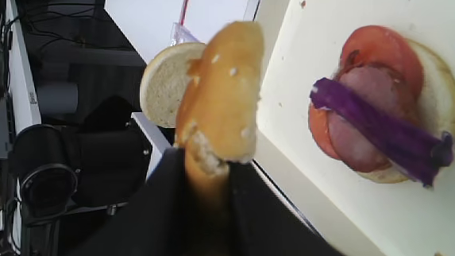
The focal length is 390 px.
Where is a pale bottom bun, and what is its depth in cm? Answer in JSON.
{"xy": [165, 80], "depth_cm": 36.3}
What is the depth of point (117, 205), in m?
0.53
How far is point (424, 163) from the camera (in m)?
0.19
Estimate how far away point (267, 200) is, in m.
0.09
